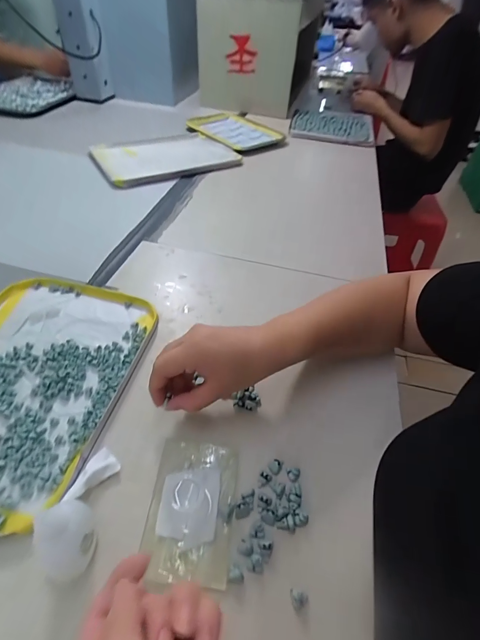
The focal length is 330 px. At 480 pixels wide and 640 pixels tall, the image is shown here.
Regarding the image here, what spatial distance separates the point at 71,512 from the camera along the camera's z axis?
219 mm

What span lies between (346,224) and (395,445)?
1.01 metres

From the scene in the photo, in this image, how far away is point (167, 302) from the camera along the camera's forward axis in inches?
17.59

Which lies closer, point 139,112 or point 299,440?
point 299,440

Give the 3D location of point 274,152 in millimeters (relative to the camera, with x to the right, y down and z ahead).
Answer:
(91, -437, 858)

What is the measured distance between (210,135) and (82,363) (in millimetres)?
775

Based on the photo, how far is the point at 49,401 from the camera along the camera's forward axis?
1.084ft

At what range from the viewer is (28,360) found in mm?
360

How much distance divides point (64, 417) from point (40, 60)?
145.2 cm

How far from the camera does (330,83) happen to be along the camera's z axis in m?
1.43

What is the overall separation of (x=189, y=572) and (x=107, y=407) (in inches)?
6.33

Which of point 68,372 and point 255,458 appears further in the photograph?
point 68,372

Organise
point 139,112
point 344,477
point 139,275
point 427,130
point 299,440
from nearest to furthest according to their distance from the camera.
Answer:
point 344,477, point 299,440, point 139,275, point 427,130, point 139,112

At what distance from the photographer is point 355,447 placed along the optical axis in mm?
313

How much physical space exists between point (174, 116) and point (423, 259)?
3.794ft

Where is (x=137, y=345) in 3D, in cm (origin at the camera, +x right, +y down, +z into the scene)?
(-12.0, 3.0, 38.4)

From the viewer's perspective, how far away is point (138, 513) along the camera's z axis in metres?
0.27

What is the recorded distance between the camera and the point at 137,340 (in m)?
0.39

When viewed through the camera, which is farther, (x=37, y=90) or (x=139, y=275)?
(x=37, y=90)

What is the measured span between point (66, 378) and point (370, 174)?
99.9 centimetres

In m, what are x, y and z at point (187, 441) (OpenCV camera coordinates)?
(-0.050, 0.115, 0.312)

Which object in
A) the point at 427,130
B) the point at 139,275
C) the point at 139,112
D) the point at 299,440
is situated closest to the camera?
the point at 299,440

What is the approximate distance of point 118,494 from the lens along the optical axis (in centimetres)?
28.3
